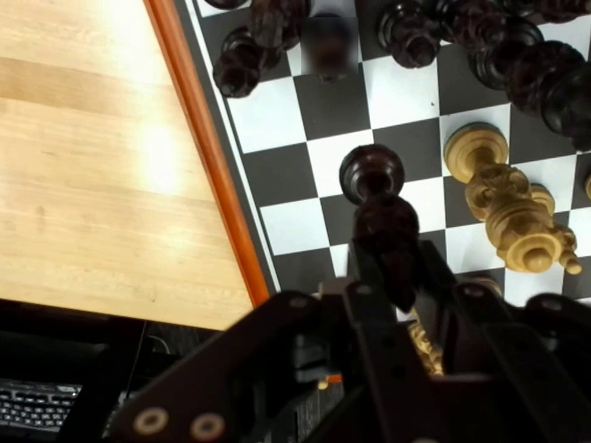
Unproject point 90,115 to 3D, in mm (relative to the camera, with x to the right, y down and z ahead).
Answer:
(-130, -67, 293)

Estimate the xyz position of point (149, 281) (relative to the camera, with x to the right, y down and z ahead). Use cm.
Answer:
(-11.6, 4.8, 36.5)

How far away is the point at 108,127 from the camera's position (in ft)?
0.971

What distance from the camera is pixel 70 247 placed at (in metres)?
0.352

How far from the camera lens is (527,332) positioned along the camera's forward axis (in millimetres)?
99

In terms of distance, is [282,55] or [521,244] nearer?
[521,244]

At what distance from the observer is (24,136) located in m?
0.304

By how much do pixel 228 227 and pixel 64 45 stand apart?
0.147m

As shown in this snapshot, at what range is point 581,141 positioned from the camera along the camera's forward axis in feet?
0.501

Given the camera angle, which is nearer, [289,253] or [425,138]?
[425,138]

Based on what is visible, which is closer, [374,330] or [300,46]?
[374,330]

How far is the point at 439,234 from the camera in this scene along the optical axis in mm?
301

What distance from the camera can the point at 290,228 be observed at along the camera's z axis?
305mm

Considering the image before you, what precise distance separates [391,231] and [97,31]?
0.698 feet

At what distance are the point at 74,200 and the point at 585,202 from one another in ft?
1.132

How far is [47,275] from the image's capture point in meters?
0.369

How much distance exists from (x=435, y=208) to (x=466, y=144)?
0.168 feet
